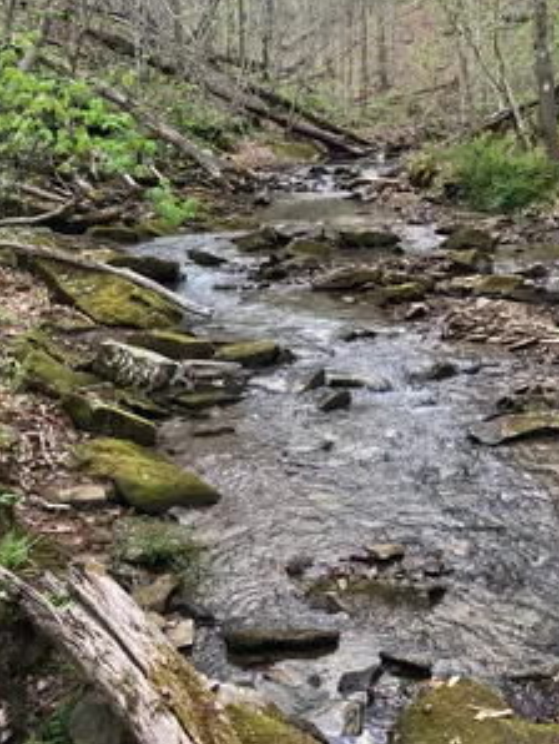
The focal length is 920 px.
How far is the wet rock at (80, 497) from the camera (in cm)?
562.5
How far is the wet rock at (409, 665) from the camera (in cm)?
432.0
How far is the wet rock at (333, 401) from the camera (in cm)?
794.7
